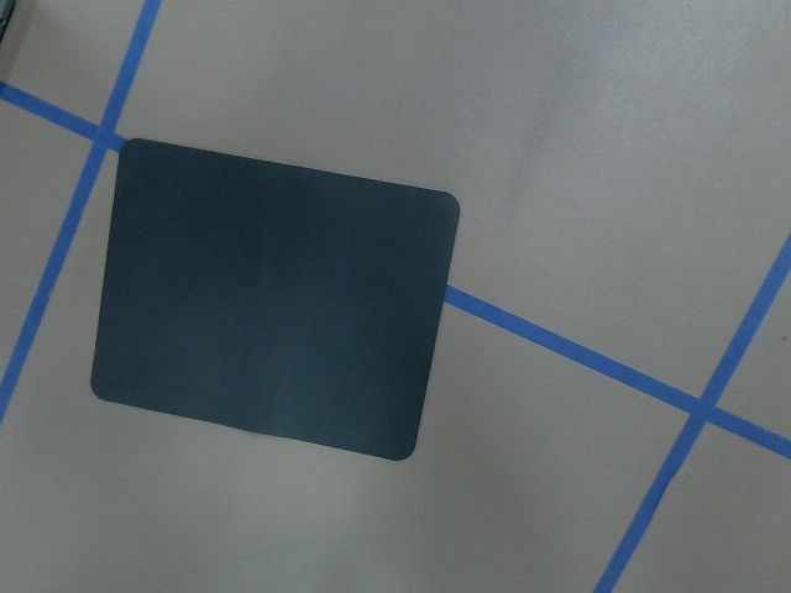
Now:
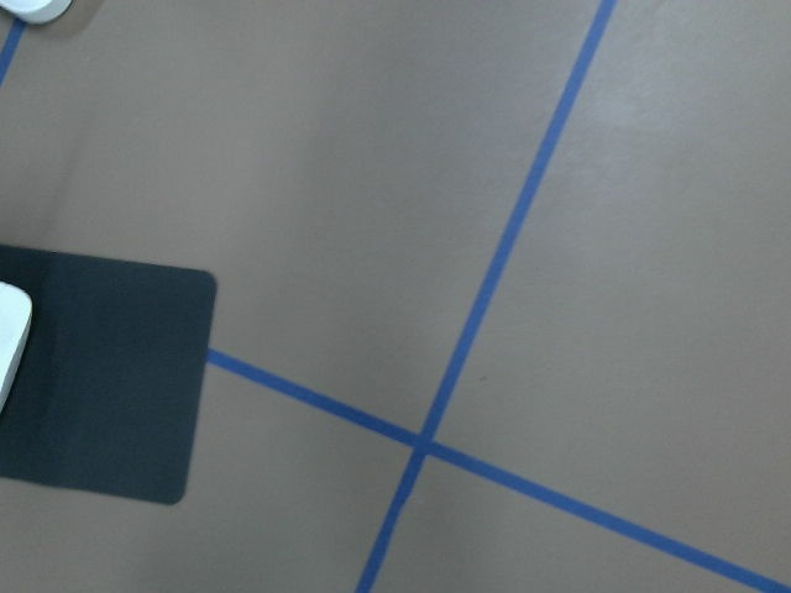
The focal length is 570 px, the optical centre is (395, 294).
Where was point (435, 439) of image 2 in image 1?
[719, 405]
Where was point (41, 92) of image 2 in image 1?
out of view
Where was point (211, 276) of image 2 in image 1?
[455, 198]
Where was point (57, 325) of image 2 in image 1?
[262, 248]
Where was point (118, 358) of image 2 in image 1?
[337, 291]
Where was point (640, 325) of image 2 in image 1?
out of view
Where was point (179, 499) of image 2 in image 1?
[408, 455]
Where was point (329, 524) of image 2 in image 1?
[583, 492]
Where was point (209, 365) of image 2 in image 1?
[446, 303]
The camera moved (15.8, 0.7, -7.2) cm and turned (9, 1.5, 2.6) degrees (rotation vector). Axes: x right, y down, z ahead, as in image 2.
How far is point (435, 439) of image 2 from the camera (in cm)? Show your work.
In image 1: (719, 405)
Lens distortion: small
With the camera's turn undone = (719, 405) rotated by (-9, -1.5, -2.6) degrees = (719, 484)
Disparity in x = 719 − 435 = 284 px
Pixels from centre = 719 − 395 = 324 px
Depth = (focal length × move right − pixels from centre × move ahead) ÷ disparity = (570 × 15.8 − 324 × (-7.2)) ÷ 284 = (9006 − (-2332.8)) ÷ 284 = 11338.8 ÷ 284 = 39.9 cm
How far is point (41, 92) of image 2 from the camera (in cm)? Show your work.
In image 1: out of view, so can't triangulate
Depth by eye ≈ 43.2 cm
